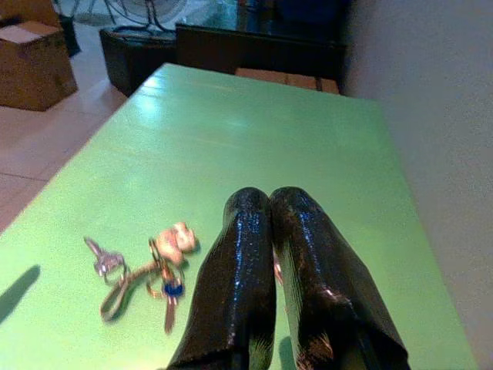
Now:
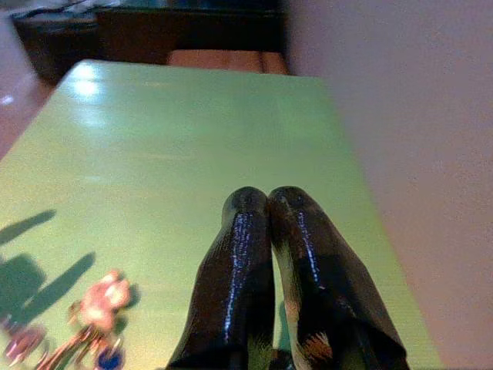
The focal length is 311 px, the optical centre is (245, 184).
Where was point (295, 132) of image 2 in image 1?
[346, 143]
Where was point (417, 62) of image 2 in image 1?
[469, 82]
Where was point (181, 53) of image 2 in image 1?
[247, 70]
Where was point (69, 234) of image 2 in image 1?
[148, 191]
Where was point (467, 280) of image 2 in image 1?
out of view
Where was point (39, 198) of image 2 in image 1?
[126, 161]
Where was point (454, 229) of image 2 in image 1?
[491, 225]
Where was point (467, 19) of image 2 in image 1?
out of view
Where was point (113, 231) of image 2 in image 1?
[183, 194]
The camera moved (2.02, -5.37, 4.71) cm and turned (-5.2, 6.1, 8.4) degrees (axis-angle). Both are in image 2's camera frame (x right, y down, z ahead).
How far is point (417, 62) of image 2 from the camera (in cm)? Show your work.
Same point in image 1: (469, 82)
Lens distortion: small
Without the rotation = (469, 82) rotated by (5.2, -6.1, -8.4) degrees = (411, 29)
Shift in y = 29 - 62 = -33 px
Pixels from centre = 29 - 184 = -155 px
Depth = (focal length · move down - pixels from centre · move ahead) / shift = (311 · (-5.37) - (-155) · 4.71) / (-33) = (-1670.07 - (-730.05)) / (-33) = -940.02 / (-33) = 28.5 cm
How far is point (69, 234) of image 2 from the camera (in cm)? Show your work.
Same point in image 1: (148, 191)
Lens distortion: small
Without the rotation = (148, 191) rotated by (5.2, -6.1, -8.4) degrees = (110, 180)
Shift in y = 180 - 234 = -54 px
Pixels from centre = 180 - 184 = -4 px
Depth = (focal length · move down - pixels from centre · move ahead) / shift = (311 · (-5.37) - (-4) · 4.71) / (-54) = (-1670.07 - (-18.84)) / (-54) = -1651.23 / (-54) = 30.6 cm
